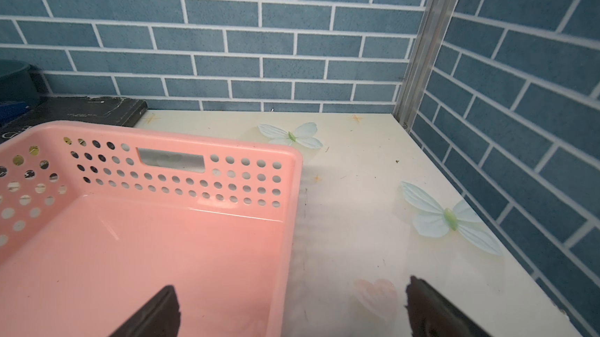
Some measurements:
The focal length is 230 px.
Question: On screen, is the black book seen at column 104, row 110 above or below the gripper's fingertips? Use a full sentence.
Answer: The black book seen at column 104, row 110 appears above the gripper's fingertips in the photo.

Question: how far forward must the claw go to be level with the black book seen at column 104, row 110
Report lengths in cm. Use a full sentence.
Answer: Along the tool axis, the black book seen at column 104, row 110 sits beyond the tool tip by 31.3 centimetres.

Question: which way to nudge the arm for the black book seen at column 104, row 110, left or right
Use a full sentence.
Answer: Compared with the jaws, the black book seen at column 104, row 110 is off to the left.

